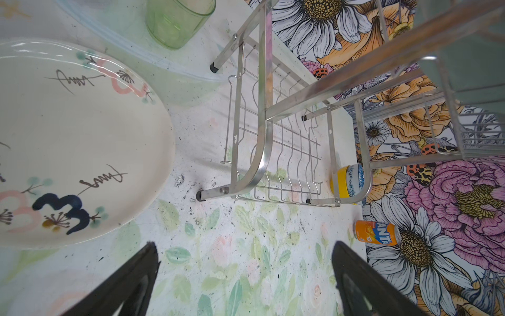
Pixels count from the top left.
**If the robot grabbed at the view's centre and missed the cream painted plate seen at (81, 137), on which side of the cream painted plate seen at (81, 137) did that attempt land, right or left?
1: left
2: right**
2: right

**Want the cream painted plate seen at (81, 137) closer to the image centre? Push it from which side, right or left?
1: left
2: right**
1: left

